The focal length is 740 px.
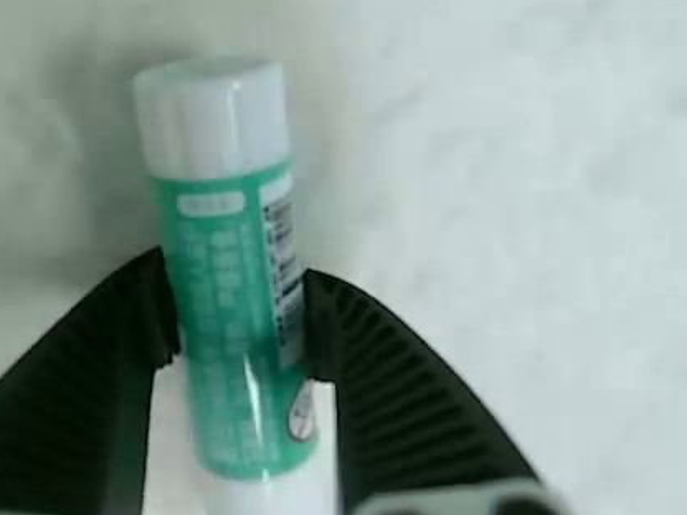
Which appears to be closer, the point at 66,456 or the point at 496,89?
the point at 66,456

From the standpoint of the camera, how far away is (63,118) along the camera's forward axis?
13.2cm

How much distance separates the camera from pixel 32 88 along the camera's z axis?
13.0 centimetres

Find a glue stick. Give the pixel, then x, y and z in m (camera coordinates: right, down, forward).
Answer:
[217, 190], at (-0.020, -0.011, 0.117)

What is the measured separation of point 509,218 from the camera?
15.5 centimetres

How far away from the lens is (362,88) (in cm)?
14.1

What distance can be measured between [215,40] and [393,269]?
5.7 centimetres

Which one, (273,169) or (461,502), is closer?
(461,502)

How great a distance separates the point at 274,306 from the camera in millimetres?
127

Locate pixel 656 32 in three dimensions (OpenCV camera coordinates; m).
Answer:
(0.063, -0.046, 0.153)

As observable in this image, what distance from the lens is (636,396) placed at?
0.173 meters

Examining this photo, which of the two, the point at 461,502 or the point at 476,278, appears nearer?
the point at 461,502

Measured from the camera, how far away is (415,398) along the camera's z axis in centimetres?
10.2

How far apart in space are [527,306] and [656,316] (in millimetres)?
30

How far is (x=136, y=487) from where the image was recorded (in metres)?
0.105

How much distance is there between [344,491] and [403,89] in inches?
3.14

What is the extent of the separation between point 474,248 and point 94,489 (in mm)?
93

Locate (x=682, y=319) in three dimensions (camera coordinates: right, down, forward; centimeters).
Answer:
(7.4, 1.3, 17.1)
